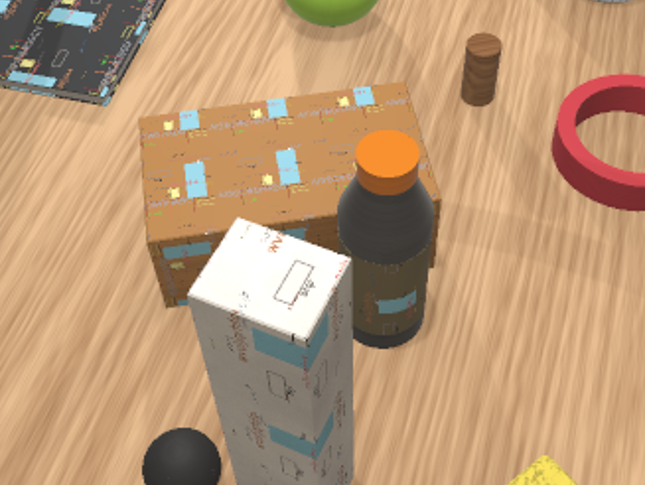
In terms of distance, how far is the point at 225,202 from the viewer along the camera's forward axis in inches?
20.73

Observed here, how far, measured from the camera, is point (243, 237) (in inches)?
13.72

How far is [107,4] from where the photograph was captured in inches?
28.28

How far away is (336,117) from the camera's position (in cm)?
56.2

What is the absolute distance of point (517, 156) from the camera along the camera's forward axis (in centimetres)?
62.8
